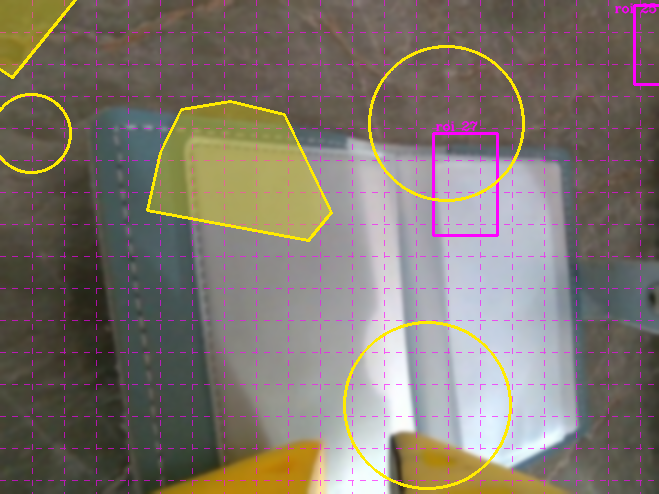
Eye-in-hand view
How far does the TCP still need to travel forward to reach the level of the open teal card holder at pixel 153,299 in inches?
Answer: 0.2 inches
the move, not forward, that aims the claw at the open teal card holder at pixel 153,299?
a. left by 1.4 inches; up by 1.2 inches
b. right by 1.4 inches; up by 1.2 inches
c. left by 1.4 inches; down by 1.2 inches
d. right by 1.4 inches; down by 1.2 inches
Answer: a.
